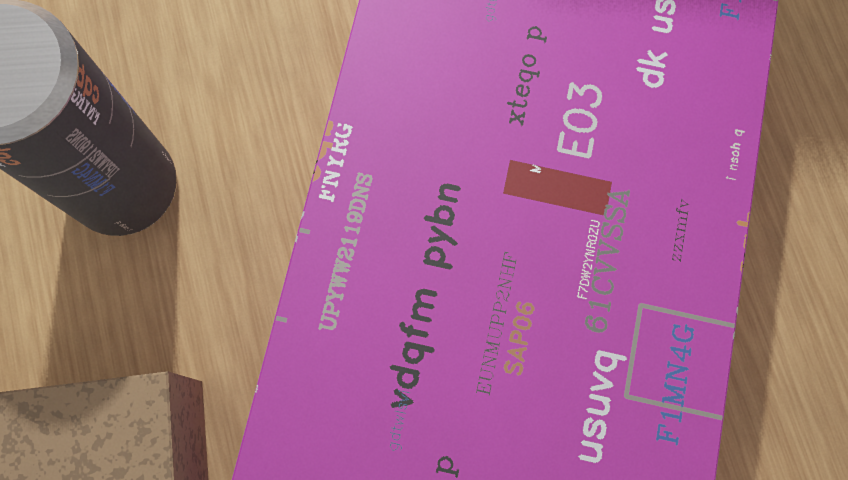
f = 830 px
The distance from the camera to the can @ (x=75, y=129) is 0.29 m.
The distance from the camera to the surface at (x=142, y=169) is 0.35 m.
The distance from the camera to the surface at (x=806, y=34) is 0.43 m.
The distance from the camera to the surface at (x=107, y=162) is 0.32 m.
